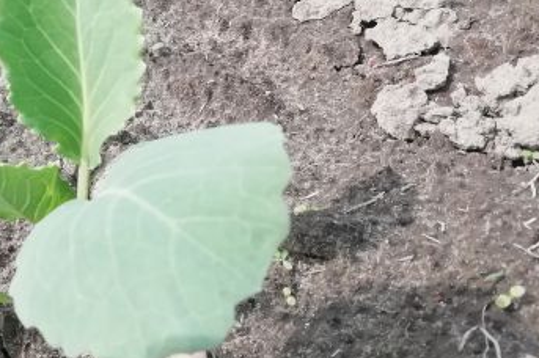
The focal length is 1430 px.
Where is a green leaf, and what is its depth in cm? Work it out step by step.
Pixel: (157, 247)
Endpoints: (41, 332), (283, 156)
Apparent size = sqrt((283 - 41)**2 + (332 - 156)**2) = 299 px
Actual size ~ 8.5 cm
Depth = focal length * actual size / apparent size = 1430 * 8.5 / 299 = 40.7 cm
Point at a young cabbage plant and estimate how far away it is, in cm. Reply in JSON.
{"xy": [74, 98], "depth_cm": 51.1}
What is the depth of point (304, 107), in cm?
59.7
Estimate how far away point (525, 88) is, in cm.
55.7
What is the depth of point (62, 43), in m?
0.500
